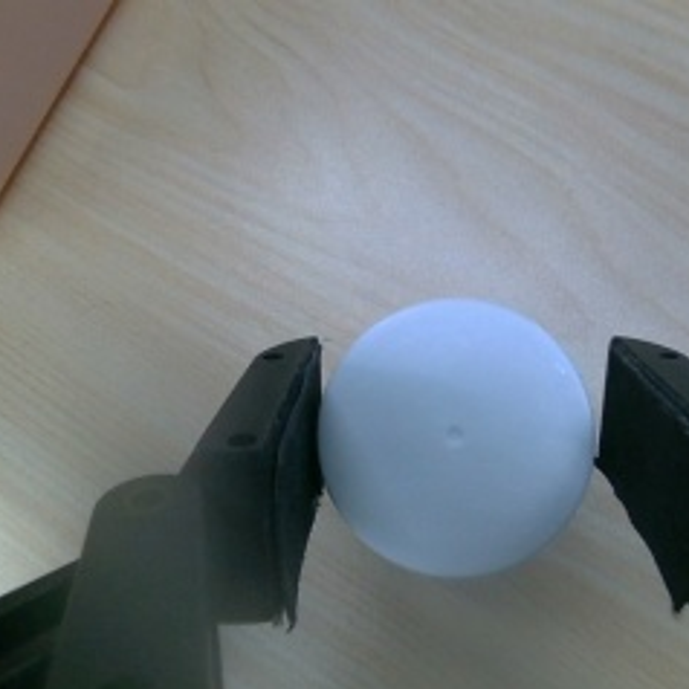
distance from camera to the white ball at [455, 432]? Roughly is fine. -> 3 in
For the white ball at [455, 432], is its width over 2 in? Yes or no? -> No
